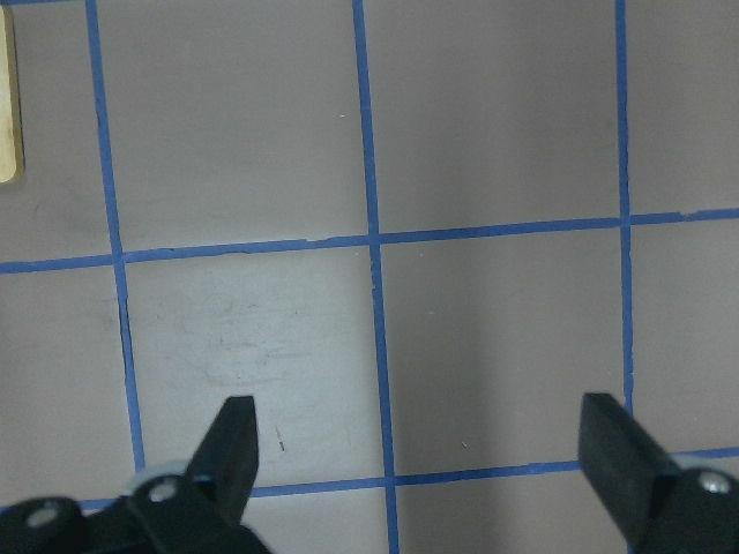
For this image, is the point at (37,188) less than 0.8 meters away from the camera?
Yes
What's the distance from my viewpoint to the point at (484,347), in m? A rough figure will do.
0.52 meters
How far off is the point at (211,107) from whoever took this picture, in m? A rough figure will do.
0.49 meters
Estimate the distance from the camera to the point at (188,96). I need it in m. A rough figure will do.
0.49 meters
